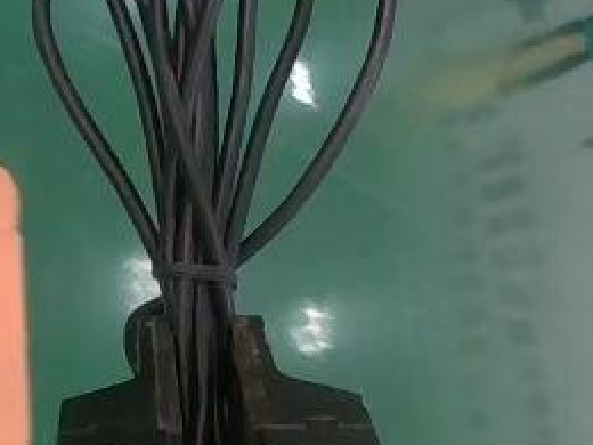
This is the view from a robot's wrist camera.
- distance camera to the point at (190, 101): 14.8 cm.
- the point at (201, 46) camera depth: 14.8 cm.
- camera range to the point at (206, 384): 14.4 cm.
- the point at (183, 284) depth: 14.6 cm.
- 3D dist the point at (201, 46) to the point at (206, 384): 4.9 cm.
